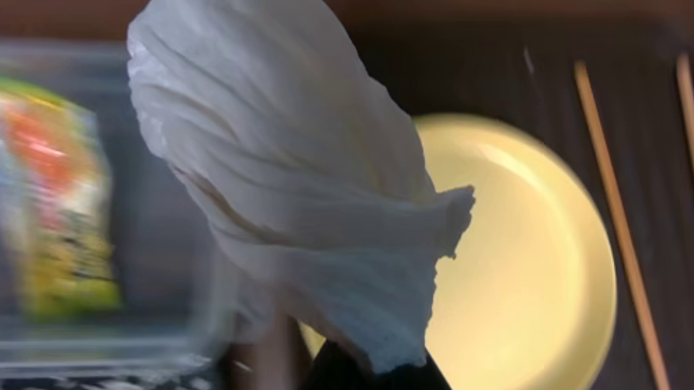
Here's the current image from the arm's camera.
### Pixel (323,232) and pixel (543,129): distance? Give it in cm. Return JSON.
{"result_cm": 25.6}

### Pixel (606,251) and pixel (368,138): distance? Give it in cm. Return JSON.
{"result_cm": 23.9}

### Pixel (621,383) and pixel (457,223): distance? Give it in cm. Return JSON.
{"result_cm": 26.2}

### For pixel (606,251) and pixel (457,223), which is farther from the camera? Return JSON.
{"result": "pixel (606,251)"}

